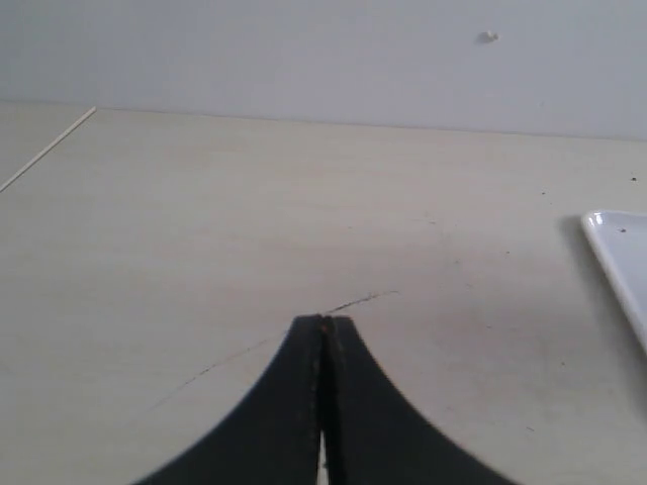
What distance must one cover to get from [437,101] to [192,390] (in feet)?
1.633

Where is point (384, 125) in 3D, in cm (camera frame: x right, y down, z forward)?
(8.8, -13.2, 69.5)

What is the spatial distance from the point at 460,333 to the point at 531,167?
12.19 inches

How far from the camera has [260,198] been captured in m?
0.526

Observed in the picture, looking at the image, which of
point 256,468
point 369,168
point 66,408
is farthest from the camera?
point 369,168

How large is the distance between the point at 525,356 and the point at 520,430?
6.4cm

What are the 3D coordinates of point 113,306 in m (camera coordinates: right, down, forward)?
(-0.161, 0.067, 0.387)

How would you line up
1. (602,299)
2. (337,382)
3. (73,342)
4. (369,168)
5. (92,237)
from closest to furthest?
1. (337,382)
2. (73,342)
3. (602,299)
4. (92,237)
5. (369,168)

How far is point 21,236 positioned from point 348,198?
12.33 inches

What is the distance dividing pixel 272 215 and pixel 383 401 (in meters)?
0.425

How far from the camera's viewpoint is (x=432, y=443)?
0.068 meters

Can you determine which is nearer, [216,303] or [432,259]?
[216,303]

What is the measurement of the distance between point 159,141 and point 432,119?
0.363 metres

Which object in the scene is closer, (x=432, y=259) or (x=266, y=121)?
(x=432, y=259)

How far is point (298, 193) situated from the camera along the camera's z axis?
1.766 feet

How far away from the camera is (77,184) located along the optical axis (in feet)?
1.772

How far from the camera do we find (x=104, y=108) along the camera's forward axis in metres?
0.718

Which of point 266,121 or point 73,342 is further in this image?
point 266,121

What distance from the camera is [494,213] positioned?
51.2 centimetres

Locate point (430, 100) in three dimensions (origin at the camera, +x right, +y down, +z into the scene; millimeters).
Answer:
(145, -160, 669)

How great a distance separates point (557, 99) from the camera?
0.651 metres

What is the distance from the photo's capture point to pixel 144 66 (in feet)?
2.210

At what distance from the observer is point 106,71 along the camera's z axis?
68.4 centimetres
